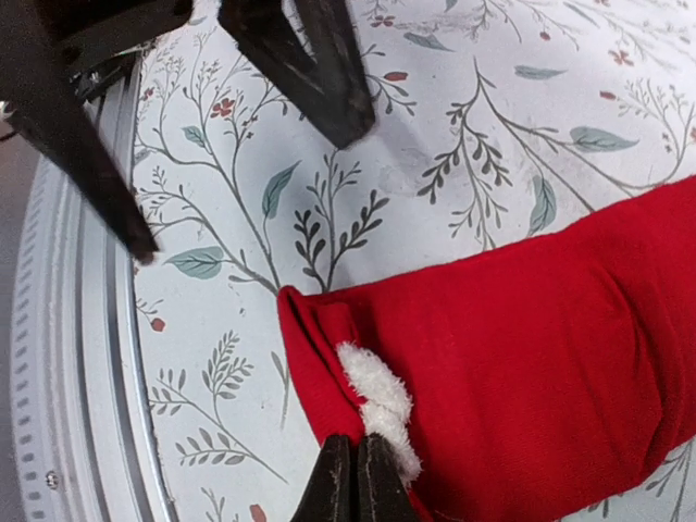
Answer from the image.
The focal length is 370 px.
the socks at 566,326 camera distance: 9.6 centimeters
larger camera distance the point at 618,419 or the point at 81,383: The point at 81,383
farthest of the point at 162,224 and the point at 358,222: The point at 162,224
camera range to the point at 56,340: 15.7 centimeters
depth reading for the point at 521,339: 9.9 centimeters
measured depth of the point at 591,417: 8.3 centimeters
